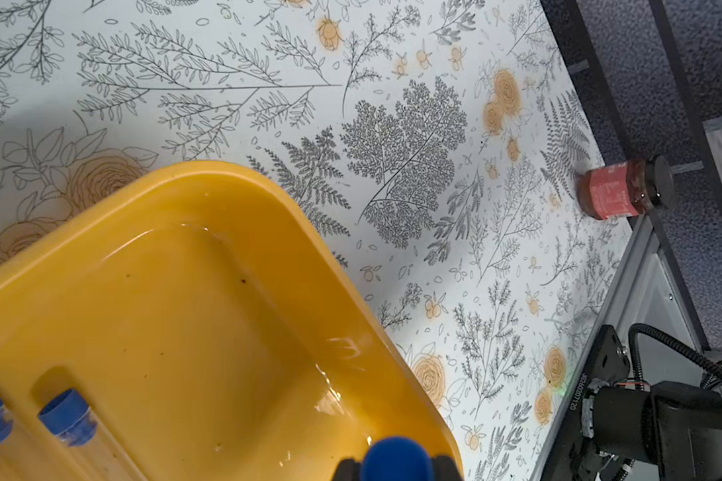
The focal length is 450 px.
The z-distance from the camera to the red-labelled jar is 471 millimetres.
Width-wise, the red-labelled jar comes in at 54 millimetres.
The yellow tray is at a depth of 233 millimetres.
